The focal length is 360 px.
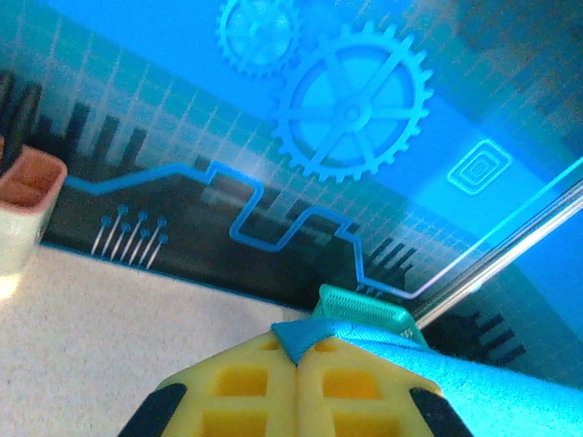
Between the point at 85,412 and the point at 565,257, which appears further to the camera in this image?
the point at 565,257

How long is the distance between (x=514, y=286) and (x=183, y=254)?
810 mm

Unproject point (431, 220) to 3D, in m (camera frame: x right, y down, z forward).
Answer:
(0.327, 0.007, 0.827)

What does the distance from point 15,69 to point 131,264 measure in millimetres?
402

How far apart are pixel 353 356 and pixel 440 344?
1070 millimetres

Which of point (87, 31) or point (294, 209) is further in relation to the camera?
point (294, 209)

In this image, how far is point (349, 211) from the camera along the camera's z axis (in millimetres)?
766

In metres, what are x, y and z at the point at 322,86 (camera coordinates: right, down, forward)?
(0.051, -0.213, 0.575)

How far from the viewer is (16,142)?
463mm

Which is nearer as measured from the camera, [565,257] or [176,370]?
[176,370]

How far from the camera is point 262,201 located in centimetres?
70.5

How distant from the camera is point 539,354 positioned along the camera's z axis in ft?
2.605

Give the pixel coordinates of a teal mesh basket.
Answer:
(370, 309)

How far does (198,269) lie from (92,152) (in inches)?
13.15

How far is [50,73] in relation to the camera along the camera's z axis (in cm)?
48.9

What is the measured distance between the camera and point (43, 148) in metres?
0.555

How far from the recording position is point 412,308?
106.4 cm

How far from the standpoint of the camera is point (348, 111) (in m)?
0.612
